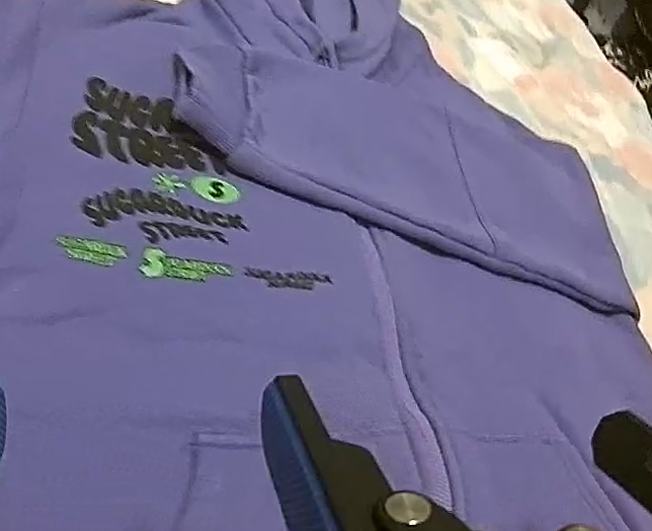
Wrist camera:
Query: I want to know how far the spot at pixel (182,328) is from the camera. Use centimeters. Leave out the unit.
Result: 29.3
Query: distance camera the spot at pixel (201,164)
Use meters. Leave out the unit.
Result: 0.377
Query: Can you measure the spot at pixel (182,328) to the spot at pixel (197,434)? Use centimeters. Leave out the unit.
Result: 5.4
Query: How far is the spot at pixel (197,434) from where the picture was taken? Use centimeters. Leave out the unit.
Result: 26.5
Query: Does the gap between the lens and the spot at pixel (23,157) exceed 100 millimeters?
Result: Yes
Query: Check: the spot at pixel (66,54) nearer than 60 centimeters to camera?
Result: Yes
